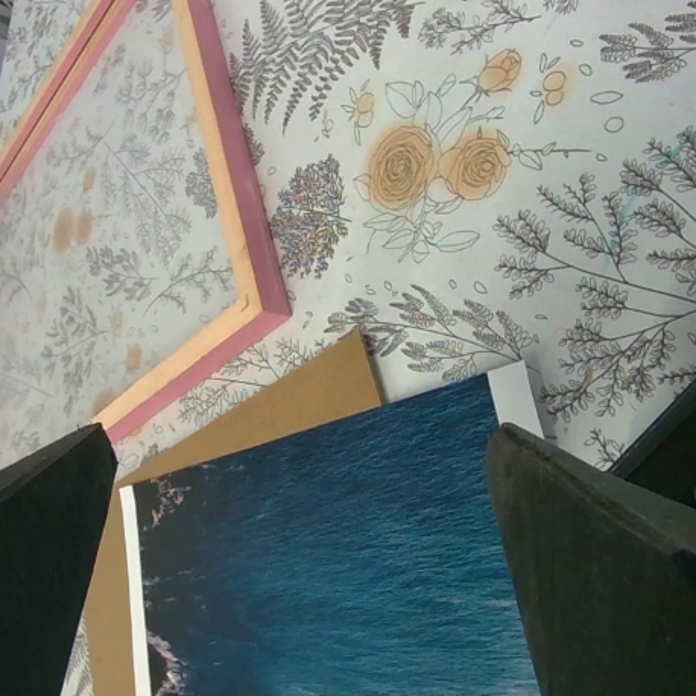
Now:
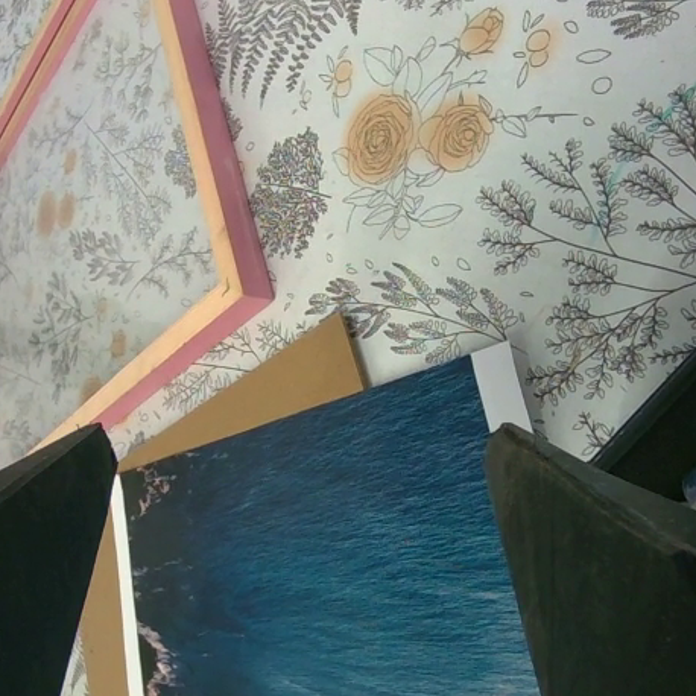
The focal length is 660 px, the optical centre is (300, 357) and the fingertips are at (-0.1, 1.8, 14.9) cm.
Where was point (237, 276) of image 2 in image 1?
[256, 293]
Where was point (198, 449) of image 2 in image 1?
[213, 461]
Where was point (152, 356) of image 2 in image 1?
[168, 369]
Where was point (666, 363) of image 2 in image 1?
[673, 384]
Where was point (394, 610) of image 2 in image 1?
[409, 617]
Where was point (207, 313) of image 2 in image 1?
[225, 328]
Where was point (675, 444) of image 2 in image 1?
[685, 456]
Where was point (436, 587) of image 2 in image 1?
[451, 595]
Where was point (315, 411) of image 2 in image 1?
[332, 425]
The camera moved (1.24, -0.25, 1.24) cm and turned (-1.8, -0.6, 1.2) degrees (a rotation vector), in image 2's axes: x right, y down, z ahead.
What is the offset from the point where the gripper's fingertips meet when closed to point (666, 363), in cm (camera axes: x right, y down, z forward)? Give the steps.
In image 1: (673, 384)
Lens distortion: small, but the shift is too small to rely on once the turn is undone
Estimated depth ≈ 19.6 cm
Right of the camera = (x − centre x) × depth / focal length = (666 − 300) × 19.6 / 660 = 10.9 cm
Down from the camera = (y − centre y) × depth / focal length = (363 − 357) × 19.6 / 660 = 0.2 cm
From the fingertips = (right, down, depth) − fingertips = (10.9, 0.2, 19.6) − (-0.1, 1.8, 14.9) = (11.0, -1.6, 4.7) cm
Between the fingers? no
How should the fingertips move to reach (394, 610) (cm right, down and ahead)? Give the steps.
In image 1: (409, 617)
Lens distortion: small
Corrected for the turn = (409, 617) rotated by (1.8, 0.6, -1.2) degrees = (420, 591)
Shift in x = 420 − 394 = 26 px
Pixels from centre = 420 − 300 = 120 px
Depth = (focal length × move right − pixels from centre × move ahead) / shift = (660 × 1.24 − 120 × 1.24) / 26 = (818.4 − 148.8) / 26 = 669.6 / 26 = 25.8 cm
Right of the camera = (x − centre x) × depth / focal length = (394 − 300) × 25.8 / 660 = 3.7 cm
Down from the camera = (y − centre y) × depth / focal length = (610 − 357) × 25.8 / 660 = 9.9 cm
From the fingertips = (right, down, depth) − fingertips = (3.7, 9.9, 25.8) − (-0.1, 1.8, 14.9) = (3.8, 8.1, 10.9) cm
Between the fingers? no
